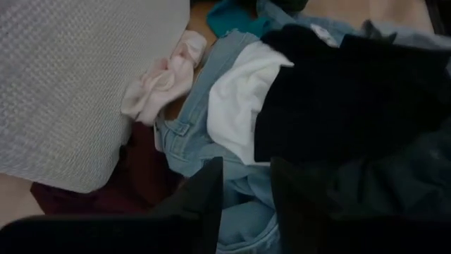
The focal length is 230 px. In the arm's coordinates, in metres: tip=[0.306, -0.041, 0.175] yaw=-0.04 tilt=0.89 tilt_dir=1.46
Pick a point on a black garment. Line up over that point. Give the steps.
Black garment: at (352, 92)
Going straight down, the gripper lands at: (228, 214)
Gap right in the image ≈ 0.104 m
Gap up in the image ≈ 0.091 m
Image right, in the arm's axes = (cos(yaw), sin(yaw)) = (cos(-0.04), sin(-0.04)) = (0.999, -0.040)
Image up, in the arm's axes = (-sin(yaw), cos(yaw)) = (0.040, 0.999)
Move = gap right × image right + gap up × image up = 0.104 × (0.999, -0.040) + 0.091 × (0.040, 0.999) = (0.108, 0.087) m
Goal = tip + move = (0.306, -0.041) + (0.108, 0.087) = (0.414, 0.046) m
Distance to move = √(0.108² + 0.087²) = 0.139 m
Lined up before the move (within 0.02 m)? 0.139 ≥ 0.02, so no
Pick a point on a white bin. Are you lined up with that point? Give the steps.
White bin: at (70, 85)
Going straight down, the gripper lands at: (228, 214)
Gap right in the image ≈ -0.121 m
Gap up in the image ≈ 0.071 m
Image right, in the arm's axes = (cos(yaw), sin(yaw)) = (cos(-0.04), sin(-0.04)) = (0.999, -0.040)
Image up, in the arm's axes = (-sin(yaw), cos(yaw)) = (0.040, 0.999)
Move = gap right × image right + gap up × image up = -0.121 × (0.999, -0.040) + 0.071 × (0.040, 0.999) = (-0.118, 0.076) m
Goal = tip + move = (0.306, -0.041) + (-0.118, 0.076) = (0.188, 0.035) m
Distance to move = √((-0.118)² + 0.076²) = 0.140 m
Lined up (within 0.02 m)? 0.140 ≥ 0.02, so no
